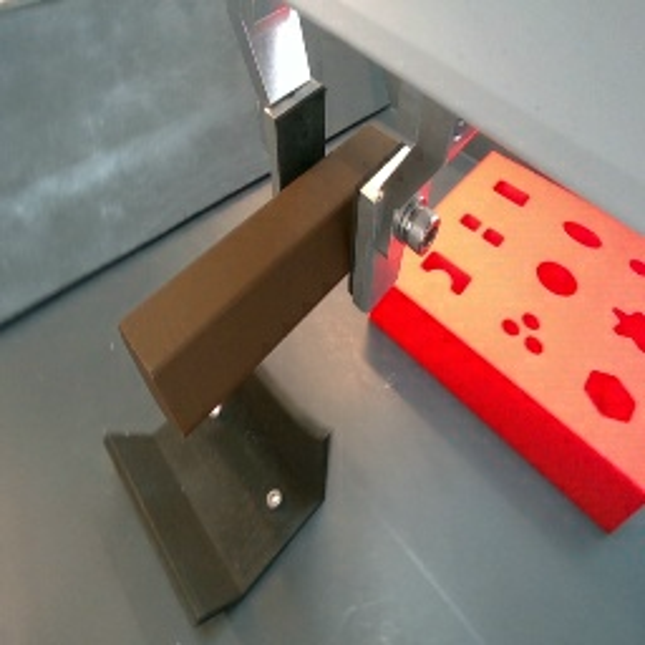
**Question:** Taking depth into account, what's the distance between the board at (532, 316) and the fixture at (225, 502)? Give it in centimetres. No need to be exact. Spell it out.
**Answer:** Twenty-seven centimetres.

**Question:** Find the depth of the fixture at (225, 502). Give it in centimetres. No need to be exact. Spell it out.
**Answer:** Twenty-eight centimetres.

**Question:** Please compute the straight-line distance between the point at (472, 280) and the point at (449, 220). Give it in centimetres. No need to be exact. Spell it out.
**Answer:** Seven centimetres.

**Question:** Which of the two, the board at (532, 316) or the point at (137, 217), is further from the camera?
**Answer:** The point at (137, 217).

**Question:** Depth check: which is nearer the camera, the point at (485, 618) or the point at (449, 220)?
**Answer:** The point at (485, 618).

